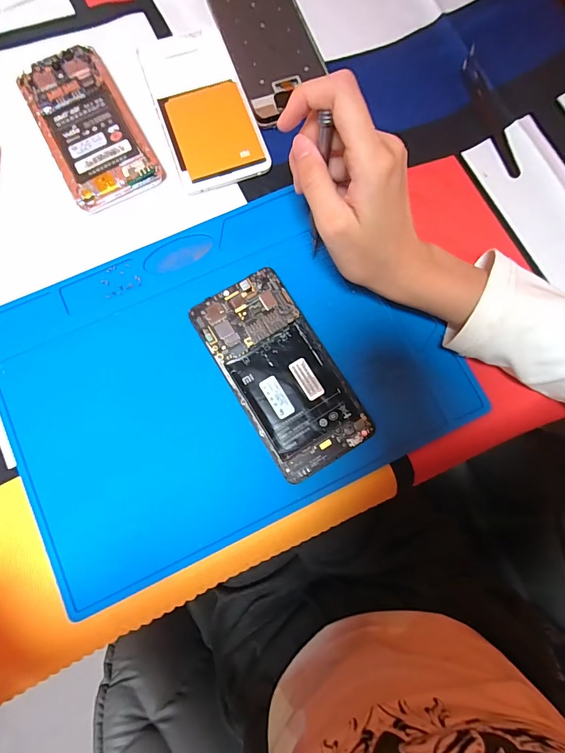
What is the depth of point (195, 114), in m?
0.32
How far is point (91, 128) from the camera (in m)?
0.30
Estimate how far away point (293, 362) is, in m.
0.27
